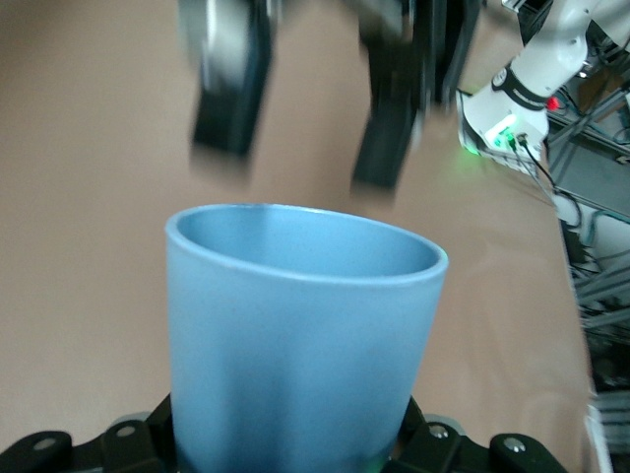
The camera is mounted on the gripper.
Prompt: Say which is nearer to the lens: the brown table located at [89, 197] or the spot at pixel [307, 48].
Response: The brown table located at [89, 197]

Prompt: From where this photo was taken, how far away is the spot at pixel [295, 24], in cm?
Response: 81.1 cm

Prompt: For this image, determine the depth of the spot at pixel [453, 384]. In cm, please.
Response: 58.0 cm

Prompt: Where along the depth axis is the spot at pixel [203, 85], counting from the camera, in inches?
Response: 5.3 in

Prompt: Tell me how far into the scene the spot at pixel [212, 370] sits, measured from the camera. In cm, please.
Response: 8.8 cm

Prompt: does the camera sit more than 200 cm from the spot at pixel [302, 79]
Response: No

